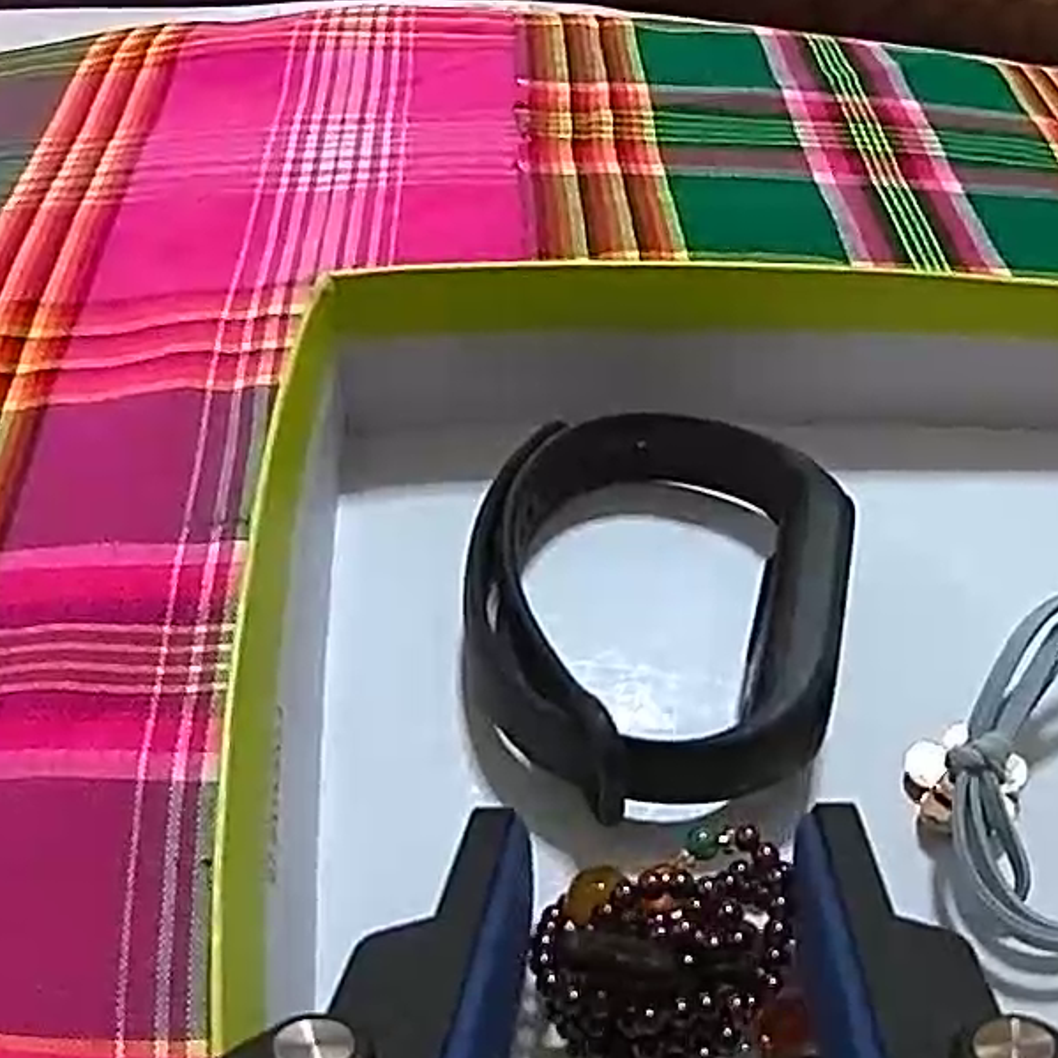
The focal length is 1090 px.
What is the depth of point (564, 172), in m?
0.236
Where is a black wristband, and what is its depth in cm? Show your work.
Position in the image: (520, 686)
Opposite edges: (464, 599), (839, 641)
Size in the image = sqrt((839 - 464)^2 + (641 - 599)^2) = 377 px
True size: about 5.0 cm
Distance from the camera = focal length * true size / size in the image = 1090 * 5.0 / 377 = 14.5 cm
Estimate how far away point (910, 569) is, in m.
0.175
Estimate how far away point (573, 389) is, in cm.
17.6
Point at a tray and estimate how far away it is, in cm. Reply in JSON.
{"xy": [1011, 438], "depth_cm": 19.2}
